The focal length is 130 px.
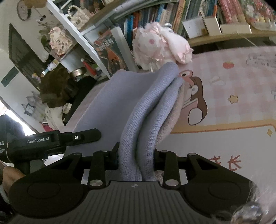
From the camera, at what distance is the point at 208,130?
8.29 inches

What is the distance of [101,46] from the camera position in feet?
1.748

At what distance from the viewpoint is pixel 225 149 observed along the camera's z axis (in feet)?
0.554

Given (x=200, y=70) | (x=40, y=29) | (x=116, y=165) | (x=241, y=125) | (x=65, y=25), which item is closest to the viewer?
(x=116, y=165)

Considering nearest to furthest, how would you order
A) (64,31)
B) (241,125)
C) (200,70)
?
(241,125)
(200,70)
(64,31)

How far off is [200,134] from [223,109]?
0.075 metres

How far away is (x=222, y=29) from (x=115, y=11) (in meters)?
0.391

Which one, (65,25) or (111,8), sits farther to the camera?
(65,25)

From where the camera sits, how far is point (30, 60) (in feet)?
4.616

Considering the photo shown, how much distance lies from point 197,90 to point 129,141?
0.862ft

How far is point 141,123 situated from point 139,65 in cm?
45.8

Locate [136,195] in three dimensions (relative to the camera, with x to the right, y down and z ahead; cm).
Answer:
(0.1, 3.5, 4.8)

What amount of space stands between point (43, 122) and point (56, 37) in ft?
7.629

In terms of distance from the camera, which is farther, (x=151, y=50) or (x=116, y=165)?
(x=151, y=50)

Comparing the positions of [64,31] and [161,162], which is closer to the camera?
[161,162]

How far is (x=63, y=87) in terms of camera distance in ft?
2.380

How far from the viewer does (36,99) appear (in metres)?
2.138

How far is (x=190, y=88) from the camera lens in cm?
30.7

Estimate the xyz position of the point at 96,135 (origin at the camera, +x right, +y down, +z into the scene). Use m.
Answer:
(-0.050, 0.028, 0.167)

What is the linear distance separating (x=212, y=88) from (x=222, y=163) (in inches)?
7.19

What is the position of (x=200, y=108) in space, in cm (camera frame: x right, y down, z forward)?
(14.6, -1.4, 25.3)

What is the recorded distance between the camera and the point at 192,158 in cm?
7.8

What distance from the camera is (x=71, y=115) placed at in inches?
27.33
